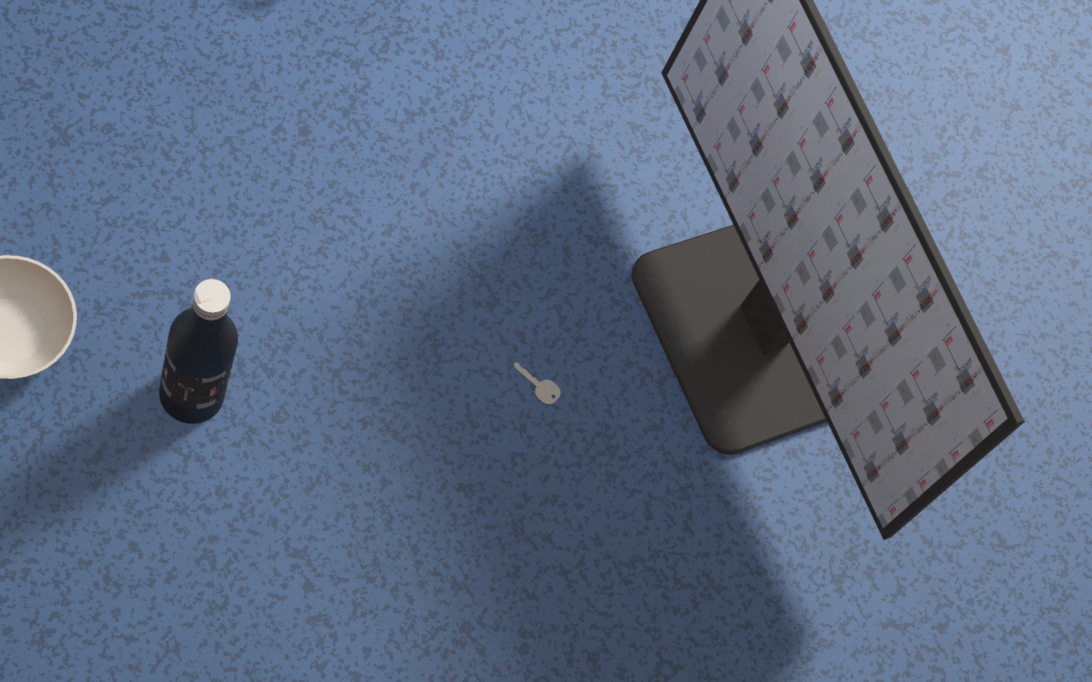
Is the spot at (887, 134) set back farther from the camera than the bottle located at (199, 356)? Yep
Give an estimate of the distance between the spot at (40, 308) and the spot at (887, 134). [centimetres] 88
Say the depth of the key located at (541, 387). [centimetres] 224
Measure how far the spot at (685, 331) and the key located at (541, 387) are from each other. [centimetres] 16
Please tell me the depth of the monitor located at (815, 271) as seen from the camera. [centimetres] 211
In this picture, how far from the camera is the spot at (743, 401) in centimetres? 227
Distance of the spot at (816, 134) from the lens in centimetres? 203
